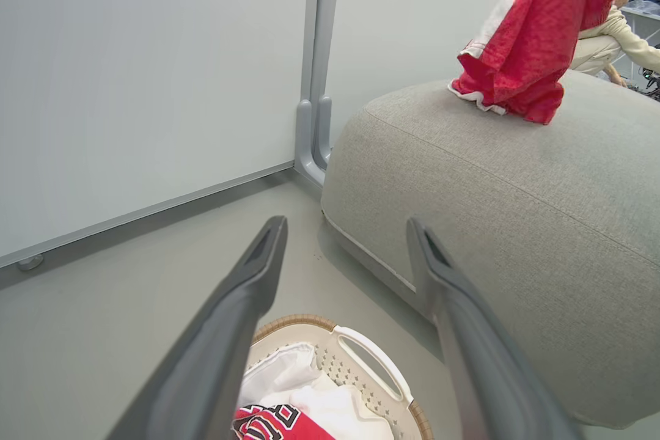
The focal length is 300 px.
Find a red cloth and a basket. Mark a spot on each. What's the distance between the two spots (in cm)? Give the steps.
Red cloth: at (515, 58), depth ≈ 37.1 cm
Basket: at (311, 329), depth ≈ 36.6 cm
Offset across the image ≈ 42.6 cm
Depth offset = 37.1 − 36.6 = 0.5 cm
Total distance = √(offset across the image² + depth offset²) = √(42.6² + 0.5²) = 42.6 cm
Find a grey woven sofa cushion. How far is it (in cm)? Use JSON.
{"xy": [572, 208], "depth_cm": 31.9}
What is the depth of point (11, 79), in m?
0.349
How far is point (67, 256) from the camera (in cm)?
54.3
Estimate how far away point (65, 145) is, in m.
0.427
